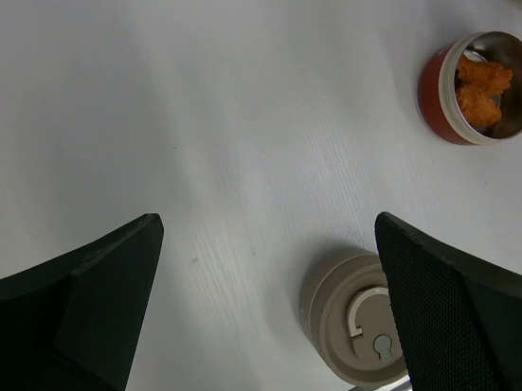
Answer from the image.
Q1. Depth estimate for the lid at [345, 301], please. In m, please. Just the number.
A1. 0.323

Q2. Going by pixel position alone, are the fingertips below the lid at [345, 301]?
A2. no

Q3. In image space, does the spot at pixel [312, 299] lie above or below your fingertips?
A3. below

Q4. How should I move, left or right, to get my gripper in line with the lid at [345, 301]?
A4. right

